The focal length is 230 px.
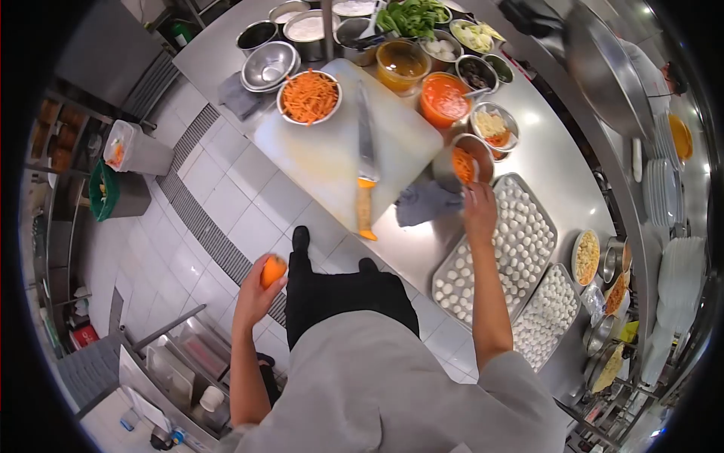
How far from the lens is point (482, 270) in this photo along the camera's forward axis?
442 millimetres

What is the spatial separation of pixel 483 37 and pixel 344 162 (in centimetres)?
61.7

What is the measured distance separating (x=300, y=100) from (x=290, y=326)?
22.37 inches

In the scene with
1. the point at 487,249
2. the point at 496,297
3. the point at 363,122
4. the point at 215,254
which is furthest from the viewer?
the point at 215,254

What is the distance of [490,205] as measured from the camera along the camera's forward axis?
1.480ft

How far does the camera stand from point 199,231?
1240 mm

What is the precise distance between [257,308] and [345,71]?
60.7 centimetres

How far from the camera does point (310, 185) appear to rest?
546 mm

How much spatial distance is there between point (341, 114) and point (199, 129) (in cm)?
142.6

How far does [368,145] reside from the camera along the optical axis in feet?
1.774

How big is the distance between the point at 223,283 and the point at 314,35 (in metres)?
1.448

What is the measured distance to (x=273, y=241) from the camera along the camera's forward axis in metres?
1.347

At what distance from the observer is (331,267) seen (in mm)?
1339

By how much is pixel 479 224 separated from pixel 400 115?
32.9 cm

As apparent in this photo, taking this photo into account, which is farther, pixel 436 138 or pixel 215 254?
pixel 215 254

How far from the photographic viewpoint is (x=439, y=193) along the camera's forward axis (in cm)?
56.1

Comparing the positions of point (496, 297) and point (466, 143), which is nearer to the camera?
point (496, 297)

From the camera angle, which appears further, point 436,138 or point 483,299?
point 436,138

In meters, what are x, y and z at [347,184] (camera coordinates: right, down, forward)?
(-0.059, -0.088, 0.539)

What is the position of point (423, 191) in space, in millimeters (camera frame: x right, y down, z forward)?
(121, -73, 548)

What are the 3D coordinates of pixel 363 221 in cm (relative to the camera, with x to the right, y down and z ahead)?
(-2.2, -0.1, 52.4)

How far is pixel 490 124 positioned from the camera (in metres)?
0.543

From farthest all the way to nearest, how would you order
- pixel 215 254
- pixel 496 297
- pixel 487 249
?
pixel 215 254, pixel 487 249, pixel 496 297
